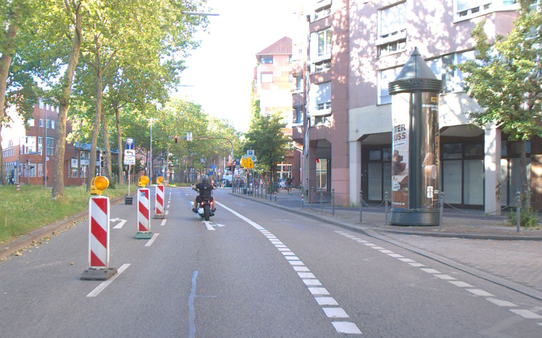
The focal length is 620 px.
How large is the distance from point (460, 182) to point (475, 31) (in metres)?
10.2

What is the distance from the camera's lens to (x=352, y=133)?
31243 millimetres

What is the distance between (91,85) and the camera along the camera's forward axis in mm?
43884

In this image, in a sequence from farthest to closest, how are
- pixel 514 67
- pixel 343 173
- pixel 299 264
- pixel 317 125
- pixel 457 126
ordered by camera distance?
pixel 317 125
pixel 343 173
pixel 457 126
pixel 514 67
pixel 299 264

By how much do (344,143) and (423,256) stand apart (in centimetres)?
1845

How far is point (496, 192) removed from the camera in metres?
23.9

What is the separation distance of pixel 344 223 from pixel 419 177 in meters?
3.34

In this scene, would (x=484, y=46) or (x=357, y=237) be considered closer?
(x=357, y=237)

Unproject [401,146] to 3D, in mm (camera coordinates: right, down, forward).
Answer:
(4077, -669, 19756)

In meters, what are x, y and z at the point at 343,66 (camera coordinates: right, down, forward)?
(3.64, -4.95, 31.74)

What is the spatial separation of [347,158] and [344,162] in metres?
0.31

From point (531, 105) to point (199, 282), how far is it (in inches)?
678

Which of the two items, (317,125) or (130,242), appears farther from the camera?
(317,125)

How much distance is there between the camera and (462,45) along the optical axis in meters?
24.9

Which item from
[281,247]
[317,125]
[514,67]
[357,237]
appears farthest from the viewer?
[317,125]

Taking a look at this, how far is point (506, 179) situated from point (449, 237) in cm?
1134

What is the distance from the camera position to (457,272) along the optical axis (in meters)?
11.0

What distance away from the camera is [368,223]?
2106cm

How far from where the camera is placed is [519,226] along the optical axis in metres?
18.8

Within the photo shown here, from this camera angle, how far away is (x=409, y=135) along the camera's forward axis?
64.3 feet

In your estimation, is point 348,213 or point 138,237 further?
point 348,213

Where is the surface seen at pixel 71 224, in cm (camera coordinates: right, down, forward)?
(-618, 165, 1897)

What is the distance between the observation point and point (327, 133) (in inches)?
1292
